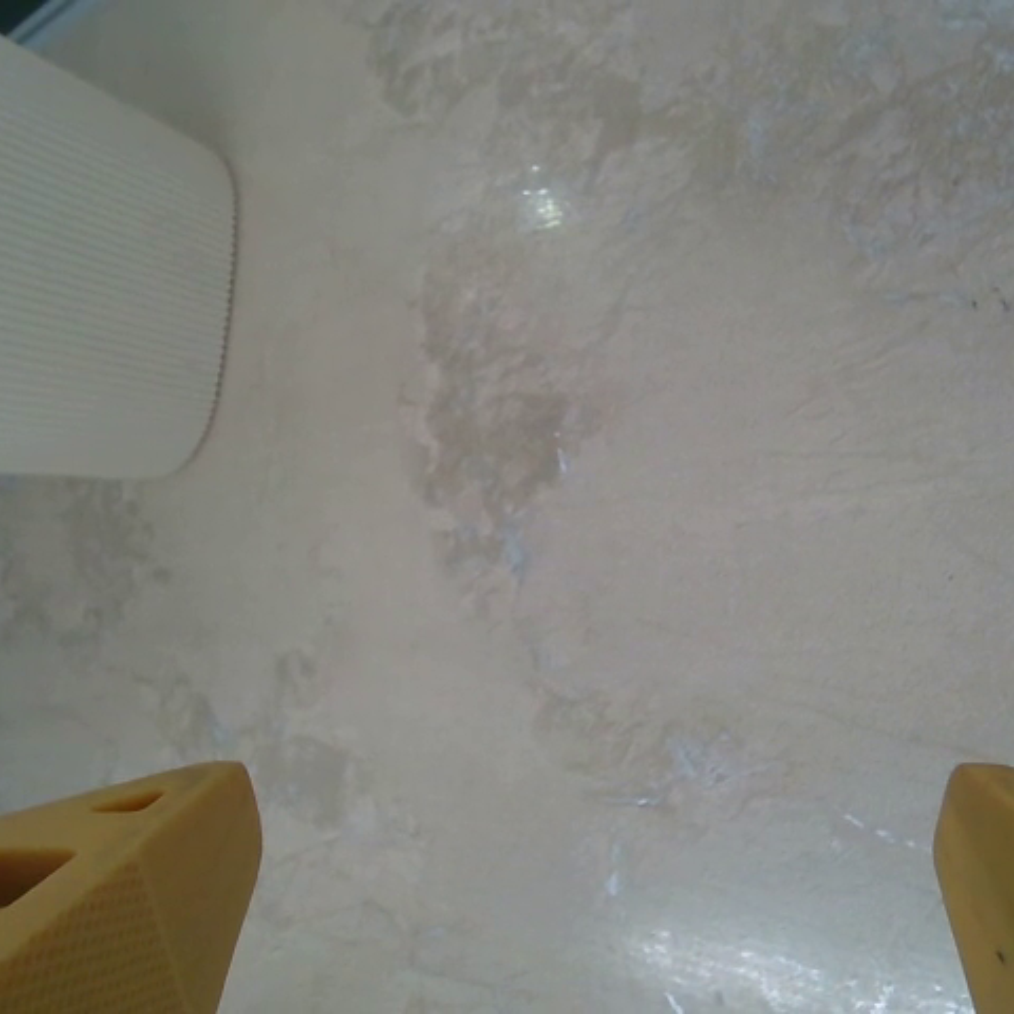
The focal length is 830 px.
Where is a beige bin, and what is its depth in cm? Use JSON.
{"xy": [77, 222], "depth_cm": 38.9}
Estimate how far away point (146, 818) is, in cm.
7.7
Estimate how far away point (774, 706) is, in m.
0.279
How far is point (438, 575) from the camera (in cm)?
36.6
